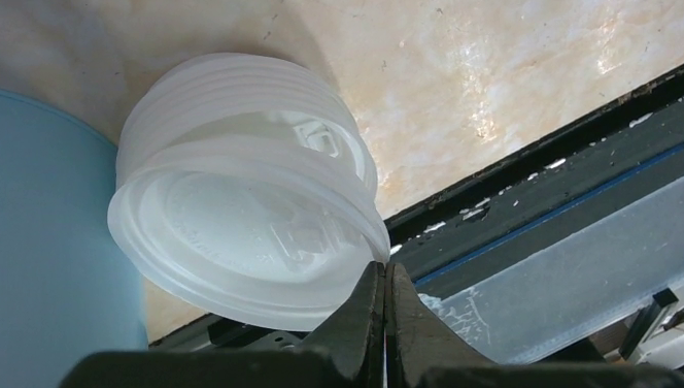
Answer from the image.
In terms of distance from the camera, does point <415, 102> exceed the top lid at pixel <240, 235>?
yes
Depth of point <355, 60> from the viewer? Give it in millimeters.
186
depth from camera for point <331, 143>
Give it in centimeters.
15.3
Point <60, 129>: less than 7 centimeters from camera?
no
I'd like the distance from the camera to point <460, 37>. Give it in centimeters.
19.3
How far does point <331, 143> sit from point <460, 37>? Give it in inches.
3.4
